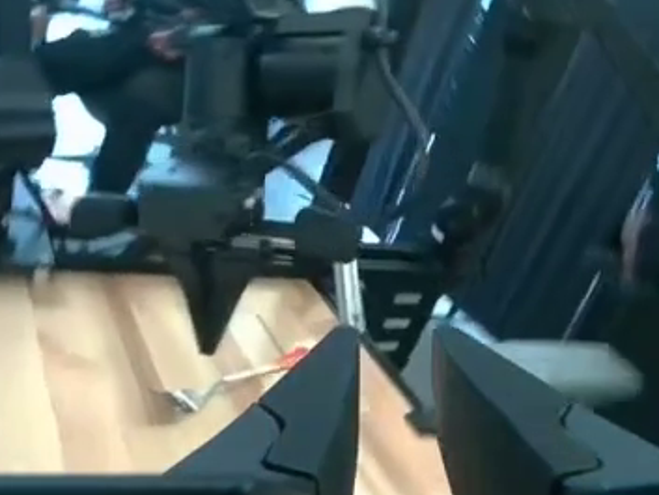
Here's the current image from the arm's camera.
Question: How far is the spot at pixel (333,51) from me, looking through this camera, in centimeters? Format: JSON
Answer: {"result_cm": 35.3}

Question: Tell me the distance from the viewpoint to the spot at pixel (336,14). I need it in centimeters. Format: JSON
Answer: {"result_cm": 36.2}

Question: Compare the depth of the spot at pixel (206,98) and the spot at pixel (523,400). Which is farther? Format: JSON
Answer: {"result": "spot at pixel (206,98)"}

